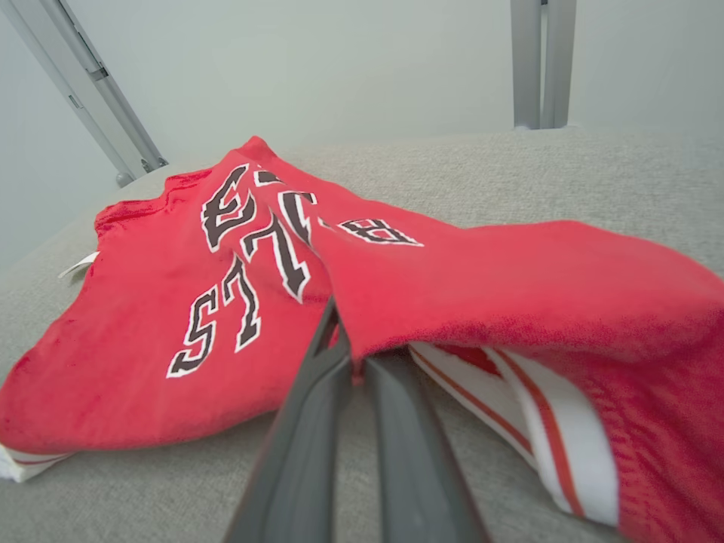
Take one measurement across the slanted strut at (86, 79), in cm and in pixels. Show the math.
Physical size ≈ 12.8 cm
Edge pixels: (63, 96), (104, 67)
Apparent size = √((104 - 63)² + (96 - 67)²) = 50 px
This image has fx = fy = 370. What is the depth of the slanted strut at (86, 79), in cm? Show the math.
Distance = focal length × physical size / apparent size = 370 × 12.8 / 50 = 94.7 cm
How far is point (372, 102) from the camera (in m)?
0.672
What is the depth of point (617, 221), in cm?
18.5
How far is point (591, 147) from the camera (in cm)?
25.3
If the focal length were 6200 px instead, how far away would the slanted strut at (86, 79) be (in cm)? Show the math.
Distance = focal length × physical size / apparent size = 6200 × 12.8 / 50 = 1587.2 cm
